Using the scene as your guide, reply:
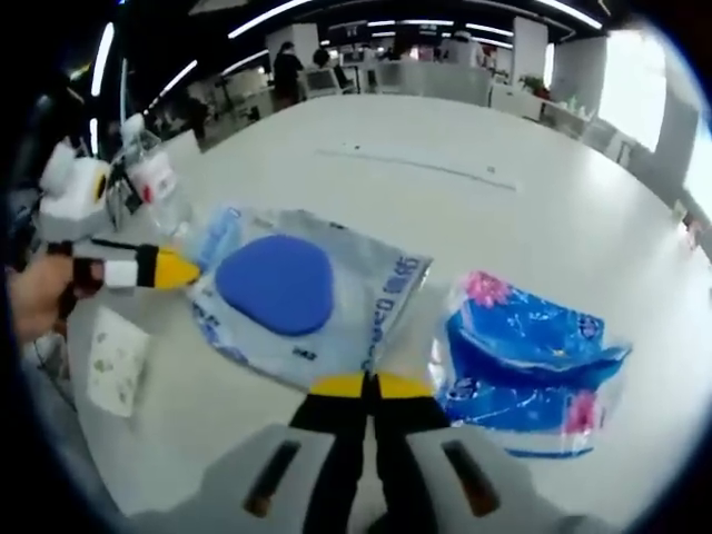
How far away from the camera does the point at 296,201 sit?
0.797 feet

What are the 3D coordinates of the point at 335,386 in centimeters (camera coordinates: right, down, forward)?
(-1.4, 5.2, 9.4)

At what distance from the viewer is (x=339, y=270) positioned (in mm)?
159

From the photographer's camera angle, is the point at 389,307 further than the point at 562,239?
No

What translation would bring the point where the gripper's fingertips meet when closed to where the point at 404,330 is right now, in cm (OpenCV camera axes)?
(1.3, -1.7, 1.3)

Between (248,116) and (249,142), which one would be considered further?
(248,116)

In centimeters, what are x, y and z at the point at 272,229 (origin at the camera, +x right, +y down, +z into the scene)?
(-8.3, -3.6, 19.3)

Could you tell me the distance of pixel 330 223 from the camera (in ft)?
0.604

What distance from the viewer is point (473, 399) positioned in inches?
4.00

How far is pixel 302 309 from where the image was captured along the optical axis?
0.470 ft

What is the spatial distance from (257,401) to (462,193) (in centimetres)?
26.5

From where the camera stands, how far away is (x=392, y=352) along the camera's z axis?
13.3cm

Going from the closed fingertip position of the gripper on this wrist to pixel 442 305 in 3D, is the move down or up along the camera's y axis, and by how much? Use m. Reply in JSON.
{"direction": "up", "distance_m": 0.032}

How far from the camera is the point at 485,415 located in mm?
96

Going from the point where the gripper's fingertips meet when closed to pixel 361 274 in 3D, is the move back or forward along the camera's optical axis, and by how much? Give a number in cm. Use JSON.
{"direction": "forward", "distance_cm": 3.0}

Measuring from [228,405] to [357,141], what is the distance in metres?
0.390

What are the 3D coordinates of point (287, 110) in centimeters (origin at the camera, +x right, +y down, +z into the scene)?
(-28.7, -58.6, 67.3)

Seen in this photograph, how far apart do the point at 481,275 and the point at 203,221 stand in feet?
1.043

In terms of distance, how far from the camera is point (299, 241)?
0.178 metres

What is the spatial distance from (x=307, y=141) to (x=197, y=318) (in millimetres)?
359

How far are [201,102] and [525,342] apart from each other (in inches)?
230.52

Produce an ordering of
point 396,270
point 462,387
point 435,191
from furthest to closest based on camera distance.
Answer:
point 435,191 → point 396,270 → point 462,387

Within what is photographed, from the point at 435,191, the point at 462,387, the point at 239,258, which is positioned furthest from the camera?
the point at 435,191

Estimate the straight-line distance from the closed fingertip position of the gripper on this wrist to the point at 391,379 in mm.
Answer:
27

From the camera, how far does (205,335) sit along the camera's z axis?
14.3 cm

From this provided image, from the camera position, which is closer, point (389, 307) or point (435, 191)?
point (389, 307)

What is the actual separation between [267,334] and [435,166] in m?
0.270
